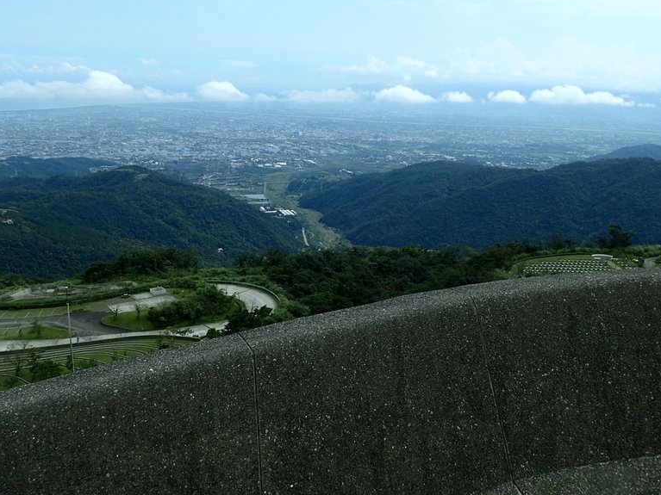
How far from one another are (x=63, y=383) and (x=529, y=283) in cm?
422

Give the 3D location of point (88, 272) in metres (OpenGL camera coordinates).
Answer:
(-13.34, -1.38, -28.85)

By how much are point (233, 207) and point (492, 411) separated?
244ft

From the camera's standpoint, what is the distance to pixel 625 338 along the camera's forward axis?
4659 millimetres

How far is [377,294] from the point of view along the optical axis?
22.1 meters

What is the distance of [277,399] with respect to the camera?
3994mm

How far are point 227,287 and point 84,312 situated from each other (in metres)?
6.56

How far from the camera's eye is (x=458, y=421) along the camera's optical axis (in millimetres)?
4304

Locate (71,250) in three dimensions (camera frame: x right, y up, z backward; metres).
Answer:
(-25.88, -0.25, -52.30)

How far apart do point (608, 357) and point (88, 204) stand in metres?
73.1

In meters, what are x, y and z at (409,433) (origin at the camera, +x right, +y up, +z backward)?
(0.66, -1.54, -4.19)

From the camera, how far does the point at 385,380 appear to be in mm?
4279

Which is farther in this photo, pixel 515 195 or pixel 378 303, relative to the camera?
pixel 515 195

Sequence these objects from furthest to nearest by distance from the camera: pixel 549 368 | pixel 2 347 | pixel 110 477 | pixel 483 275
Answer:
pixel 483 275 → pixel 2 347 → pixel 549 368 → pixel 110 477

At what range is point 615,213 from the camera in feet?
220

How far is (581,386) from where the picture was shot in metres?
4.53

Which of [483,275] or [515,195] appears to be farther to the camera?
[515,195]

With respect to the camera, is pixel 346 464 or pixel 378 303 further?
pixel 378 303

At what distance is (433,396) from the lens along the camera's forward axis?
170 inches

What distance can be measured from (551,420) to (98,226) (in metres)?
68.9

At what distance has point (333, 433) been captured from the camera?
4037 mm

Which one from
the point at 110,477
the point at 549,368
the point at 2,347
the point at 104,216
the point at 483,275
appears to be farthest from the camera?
the point at 104,216

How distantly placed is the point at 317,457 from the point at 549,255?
88.1ft
